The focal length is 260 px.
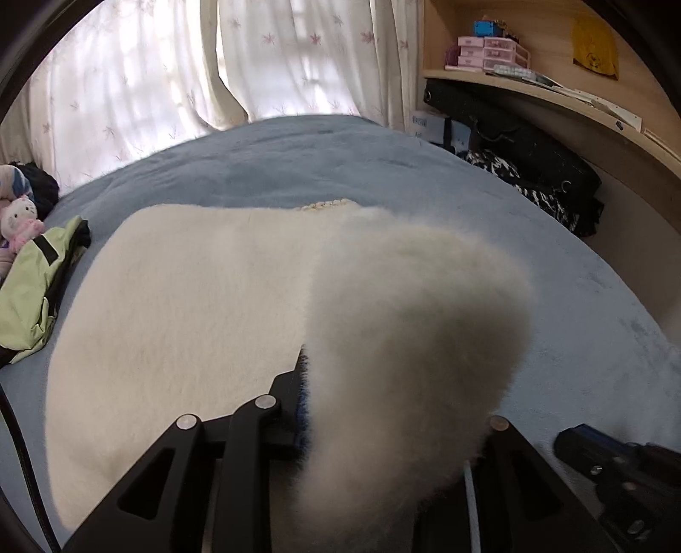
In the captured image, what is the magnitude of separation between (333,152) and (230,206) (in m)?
0.29

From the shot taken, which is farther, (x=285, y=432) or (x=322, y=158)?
(x=322, y=158)

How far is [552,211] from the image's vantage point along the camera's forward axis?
21.52 inches

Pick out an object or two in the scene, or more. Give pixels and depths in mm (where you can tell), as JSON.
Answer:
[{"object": "wooden shelf", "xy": [553, 97]}, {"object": "folded green garment", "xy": [34, 289]}, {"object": "blue bed", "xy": [299, 170], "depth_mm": 454}, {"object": "fluffy cream garment", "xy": [192, 297], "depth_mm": 150}, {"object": "plush toy", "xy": [21, 220]}]

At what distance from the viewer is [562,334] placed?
0.612 ft

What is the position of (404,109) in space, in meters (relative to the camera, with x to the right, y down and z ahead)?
(0.307, -0.834, 0.993)

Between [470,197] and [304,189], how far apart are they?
0.28 meters

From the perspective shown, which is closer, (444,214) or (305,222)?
(305,222)

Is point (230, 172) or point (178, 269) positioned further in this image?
point (230, 172)

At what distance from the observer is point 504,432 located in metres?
0.06

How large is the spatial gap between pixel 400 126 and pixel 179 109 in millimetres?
1008

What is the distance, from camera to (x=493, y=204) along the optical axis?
0.37 meters

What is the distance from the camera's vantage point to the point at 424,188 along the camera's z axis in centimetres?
39.7

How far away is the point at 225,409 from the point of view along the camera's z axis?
0.350 ft

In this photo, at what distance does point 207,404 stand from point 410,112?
1316 mm

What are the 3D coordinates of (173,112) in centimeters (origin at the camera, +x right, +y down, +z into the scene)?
(-70.5, -74.8, 75.9)

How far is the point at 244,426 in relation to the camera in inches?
2.57

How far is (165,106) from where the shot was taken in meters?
0.72
